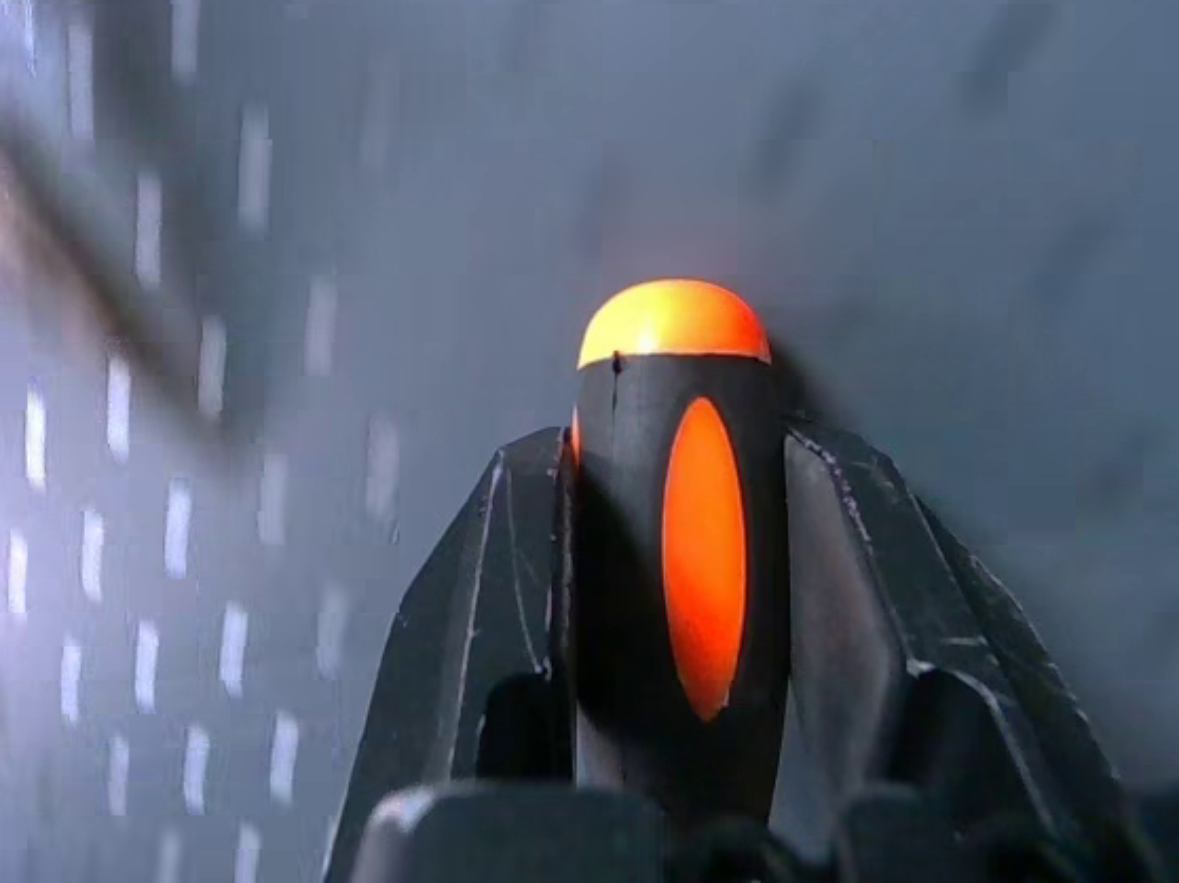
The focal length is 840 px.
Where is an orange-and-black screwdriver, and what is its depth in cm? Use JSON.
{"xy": [675, 505], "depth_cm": 8.9}
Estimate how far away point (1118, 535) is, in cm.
10.9
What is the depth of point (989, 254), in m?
0.102
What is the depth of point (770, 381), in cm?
10.4
